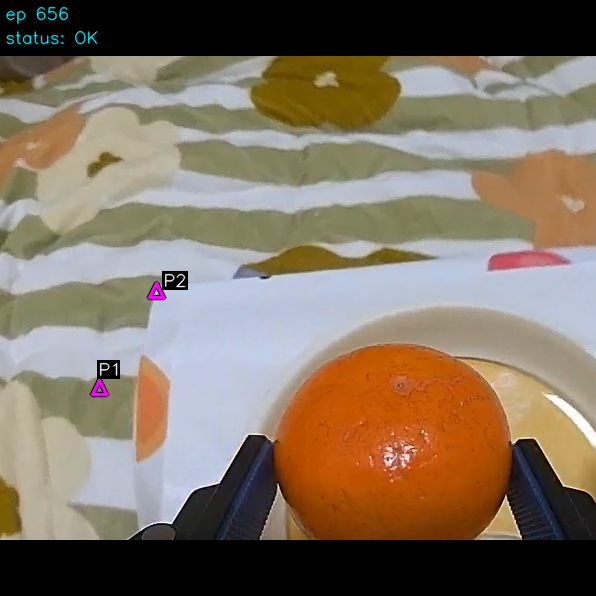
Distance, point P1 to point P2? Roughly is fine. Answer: about 0.23m
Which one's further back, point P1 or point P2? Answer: point P1
